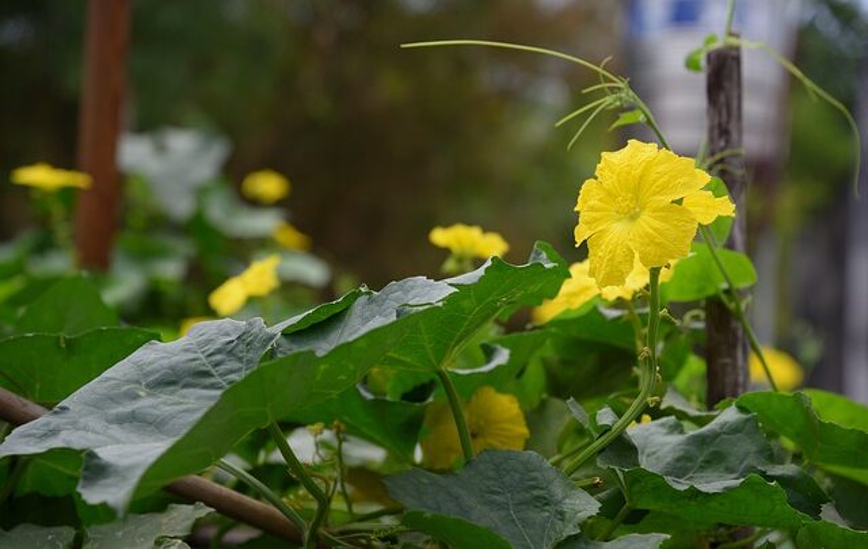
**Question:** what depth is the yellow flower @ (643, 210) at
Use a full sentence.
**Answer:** In this image, the depth of the yellow flower @ (643, 210) is roughly 1.186 meters.

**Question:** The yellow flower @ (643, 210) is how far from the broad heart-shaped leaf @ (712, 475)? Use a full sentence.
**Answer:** A string stretched from the broad heart-shaped leaf @ (712, 475) to the yellow flower @ (643, 210) would measure 0.183 meters.

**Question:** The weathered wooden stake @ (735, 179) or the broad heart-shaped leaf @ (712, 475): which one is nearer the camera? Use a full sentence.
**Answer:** Of the weathered wooden stake @ (735, 179) and the broad heart-shaped leaf @ (712, 475), the shallower in depth is the broad heart-shaped leaf.

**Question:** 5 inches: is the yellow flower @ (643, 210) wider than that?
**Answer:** No.

